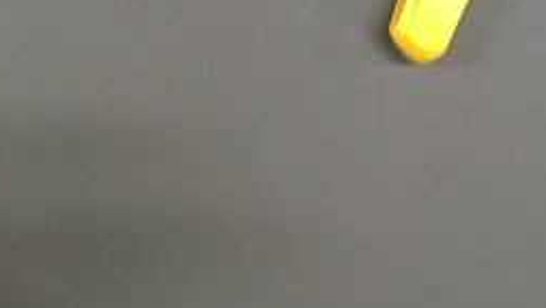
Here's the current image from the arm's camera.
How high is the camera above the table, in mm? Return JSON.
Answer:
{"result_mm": 559}
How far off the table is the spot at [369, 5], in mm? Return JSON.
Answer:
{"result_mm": 0}
